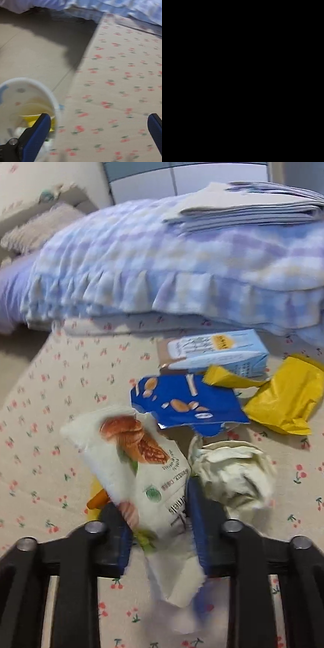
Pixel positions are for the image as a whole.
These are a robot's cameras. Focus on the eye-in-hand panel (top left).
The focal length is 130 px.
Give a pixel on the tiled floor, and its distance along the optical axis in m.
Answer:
(26, 42), 0.779 m

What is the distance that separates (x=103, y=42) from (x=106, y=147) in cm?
23.3

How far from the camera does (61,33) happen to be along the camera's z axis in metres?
0.806

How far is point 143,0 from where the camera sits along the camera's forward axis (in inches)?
11.04

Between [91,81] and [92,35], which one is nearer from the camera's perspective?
[91,81]

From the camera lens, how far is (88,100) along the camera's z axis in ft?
0.712

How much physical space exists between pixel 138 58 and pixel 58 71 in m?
0.451

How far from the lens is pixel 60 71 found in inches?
25.23

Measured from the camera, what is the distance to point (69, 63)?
66.7 centimetres

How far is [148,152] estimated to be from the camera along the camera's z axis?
16.0 cm

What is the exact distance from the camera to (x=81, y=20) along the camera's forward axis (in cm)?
84.3

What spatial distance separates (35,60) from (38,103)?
1.463 feet

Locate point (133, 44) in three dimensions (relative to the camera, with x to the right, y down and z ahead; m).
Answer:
(0.132, -0.094, 0.290)

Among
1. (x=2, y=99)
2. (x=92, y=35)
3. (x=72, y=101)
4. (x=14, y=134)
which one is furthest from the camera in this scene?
(x=92, y=35)

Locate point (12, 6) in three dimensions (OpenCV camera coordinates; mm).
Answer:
(-584, -595, 784)

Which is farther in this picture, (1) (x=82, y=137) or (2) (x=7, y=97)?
(2) (x=7, y=97)

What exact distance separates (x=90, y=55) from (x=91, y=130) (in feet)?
0.515

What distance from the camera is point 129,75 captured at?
0.242m
